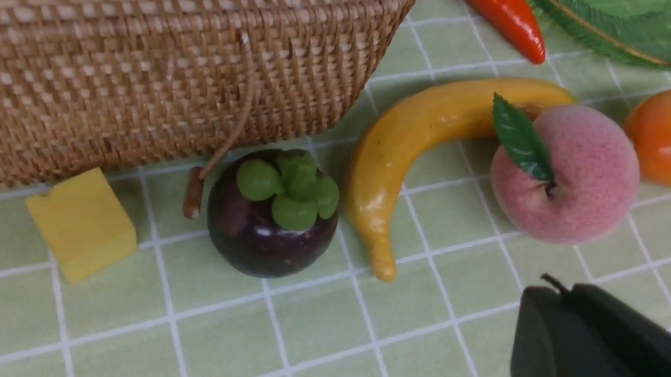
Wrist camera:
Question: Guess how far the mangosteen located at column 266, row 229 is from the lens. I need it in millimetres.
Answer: The camera is 270 mm from the mangosteen located at column 266, row 229.

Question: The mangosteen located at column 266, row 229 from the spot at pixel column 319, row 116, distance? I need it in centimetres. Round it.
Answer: Somewhere around 7 cm.

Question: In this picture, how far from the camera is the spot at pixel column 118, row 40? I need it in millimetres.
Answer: I'd estimate 216 mm.

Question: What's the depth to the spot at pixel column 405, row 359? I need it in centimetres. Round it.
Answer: Estimated at 32 cm.

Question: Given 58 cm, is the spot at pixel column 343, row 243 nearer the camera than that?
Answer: yep

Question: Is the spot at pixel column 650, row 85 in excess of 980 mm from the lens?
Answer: nope

